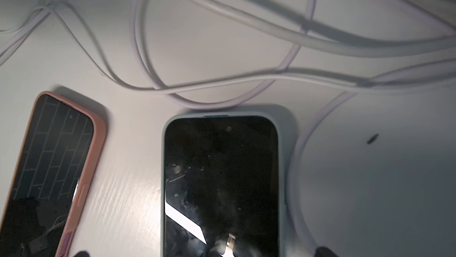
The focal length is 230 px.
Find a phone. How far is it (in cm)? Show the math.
Position in the image: (221, 165)
Edges: (162, 217), (281, 218)
Size in the image = √((281 − 162)² + (218 − 217)²) = 119 px
True size ≈ 7.3 cm
Depth = focal length × true size ÷ size in the image = 230 × 7.3 ÷ 119 = 14.1 cm
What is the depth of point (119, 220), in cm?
16.9
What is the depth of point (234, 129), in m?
0.137
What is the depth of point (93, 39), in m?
0.188
